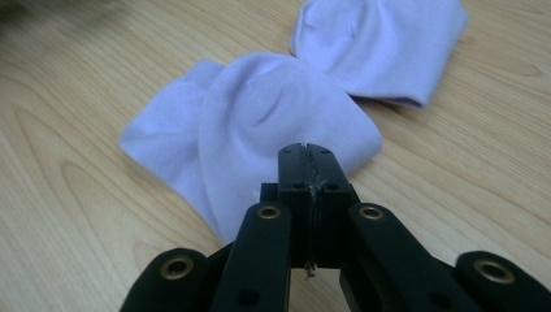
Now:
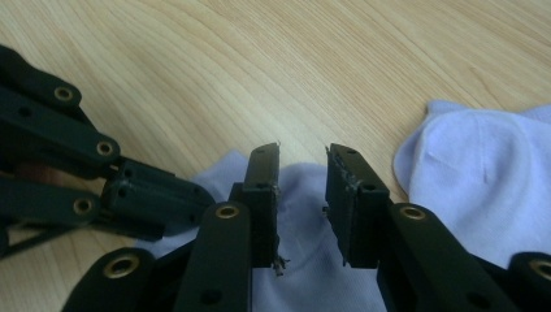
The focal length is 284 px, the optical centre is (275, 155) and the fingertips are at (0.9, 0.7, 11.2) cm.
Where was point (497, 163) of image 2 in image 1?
[358, 22]
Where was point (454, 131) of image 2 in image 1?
[324, 5]
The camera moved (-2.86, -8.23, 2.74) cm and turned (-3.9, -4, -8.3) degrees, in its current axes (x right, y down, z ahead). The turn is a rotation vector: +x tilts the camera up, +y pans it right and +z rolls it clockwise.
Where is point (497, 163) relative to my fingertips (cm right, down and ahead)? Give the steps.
Same point in image 1: (358, 22)
Lens distortion: small
With the camera's turn undone = (358, 22) rotated by (3.9, 4, 8.3) degrees = (404, 10)
Disparity in y = 10 − 163 = -153 px
Pixels from centre = 10 − 155 = -145 px
Depth = (focal length × move down − pixels from centre × move ahead) ÷ disparity = (284 × (-8.23) − (-145) × 2.74) ÷ (-153) = (-2337.32 − (-397.3)) ÷ (-153) = -1940.02 ÷ (-153) = 12.7 cm
Right of the camera ≈ 10.1 cm
Down from the camera ≈ 0.3 cm
Offset = (right, down, depth) − fingertips = (10.1, 0.3, 12.7) − (0.9, 0.7, 11.2) = (9.2, -0.4, 1.5) cm
Between the fingers? no
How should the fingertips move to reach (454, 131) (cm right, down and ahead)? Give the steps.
Same point in image 1: (324, 5)
Lens distortion: small
With the camera's turn undone = (324, 5) rotated by (3.9, 4, 8.3) degrees = (371, -13)
Disparity in y = -13 − 131 = -144 px
Pixels from centre = -13 − 155 = -168 px
Depth = (focal length × move down − pixels from centre × move ahead) ÷ disparity = (284 × (-8.23) − (-168) × 2.74) ÷ (-144) = (-2337.32 − (-460.32)) ÷ (-144) = -1877 ÷ (-144) = 13.0 cm
Right of the camera = (x − centre x) × depth ÷ focal length = (454 − 275) × 13.0 ÷ 284 = 8.2 cm
Down from the camera = (y − centre y) × depth ÷ focal length = (131 − 155) × 13.0 ÷ 284 = -1.1 cm
Offset = (right, down, depth) − fingertips = (8.2, -1.1, 13.0) − (0.9, 0.7, 11.2) = (7.3, -1.8, 1.8) cm
Between the fingers? no
